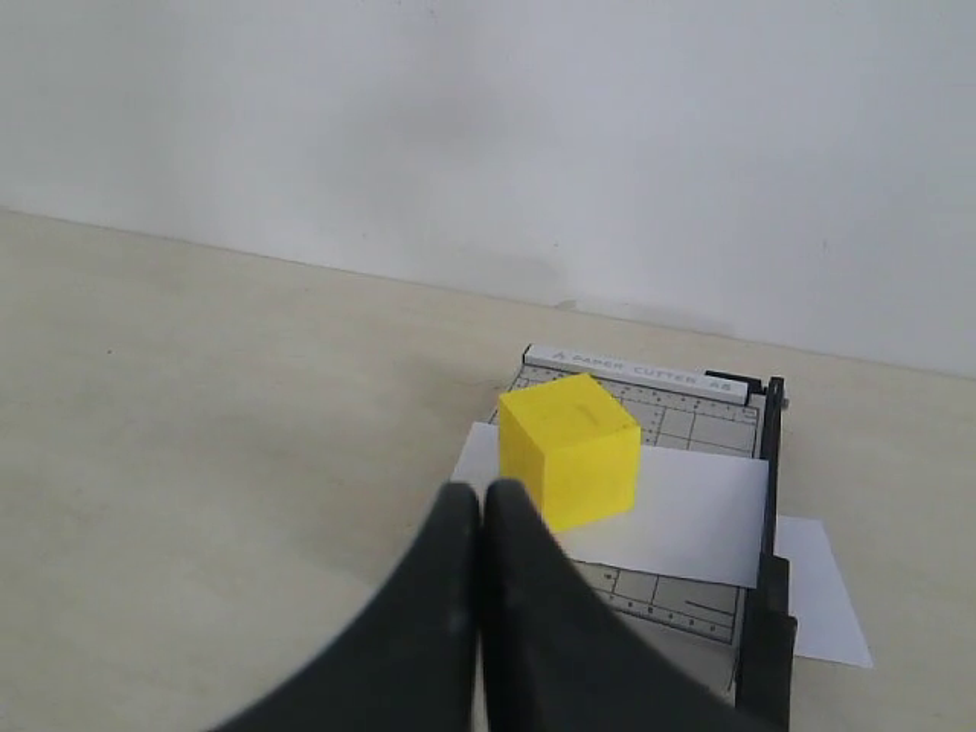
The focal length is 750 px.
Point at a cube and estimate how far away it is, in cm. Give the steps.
Position in the image: (568, 435)
Edges: (553, 382), (589, 522)
Apparent span = √((589 − 553)² + (522 − 382)²) = 145 px
Real span ≈ 8.2 cm
Distance = focal length × real span ÷ apparent span = 750 × 8.2 ÷ 145 = 42.4 cm
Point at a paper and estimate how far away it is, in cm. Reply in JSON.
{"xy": [828, 633], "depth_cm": 40.7}
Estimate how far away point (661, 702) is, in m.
0.063
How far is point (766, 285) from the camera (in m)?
0.644
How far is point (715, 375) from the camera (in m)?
0.558
